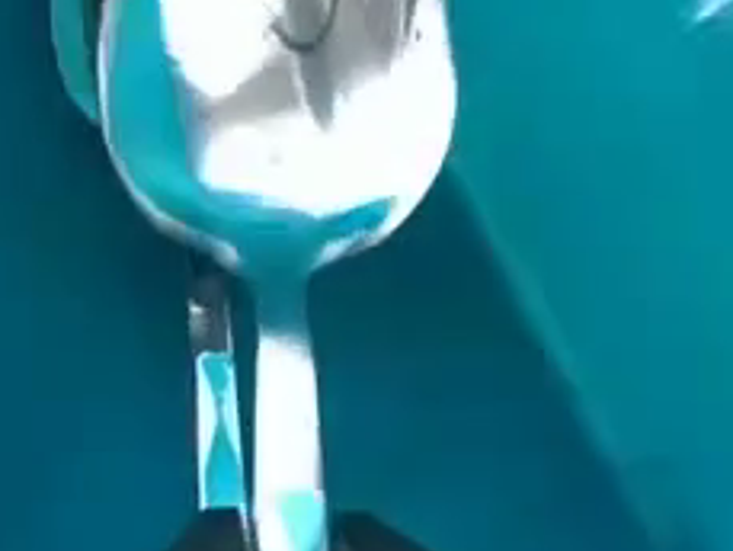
lens-to-light-blue striped handle at pixel (264, 168) distance (inches): 4
the point at (328, 132) camera distance (inches): 4
camera depth of the point at (184, 293) (inches): 6
depth reading for the point at (606, 180) (inches): 5
the point at (680, 158) observed depth (inches): 5
the point at (664, 187) depth estimate (inches): 5
